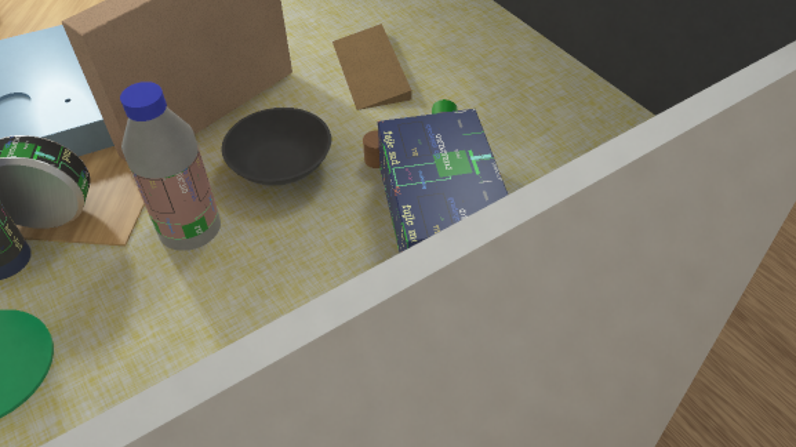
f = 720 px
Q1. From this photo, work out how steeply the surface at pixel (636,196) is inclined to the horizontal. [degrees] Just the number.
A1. 90

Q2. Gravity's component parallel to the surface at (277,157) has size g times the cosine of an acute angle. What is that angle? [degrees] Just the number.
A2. 90

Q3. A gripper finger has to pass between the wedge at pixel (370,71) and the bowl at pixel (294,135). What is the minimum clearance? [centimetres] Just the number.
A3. 6.1

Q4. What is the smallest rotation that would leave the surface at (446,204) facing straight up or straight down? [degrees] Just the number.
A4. 0

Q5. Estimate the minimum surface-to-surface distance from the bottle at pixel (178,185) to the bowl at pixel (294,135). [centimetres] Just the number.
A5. 2.8

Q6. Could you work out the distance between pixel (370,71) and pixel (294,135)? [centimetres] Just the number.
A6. 12.7

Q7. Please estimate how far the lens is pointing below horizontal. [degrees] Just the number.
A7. 49

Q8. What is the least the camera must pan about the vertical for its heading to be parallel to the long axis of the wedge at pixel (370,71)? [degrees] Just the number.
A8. 14

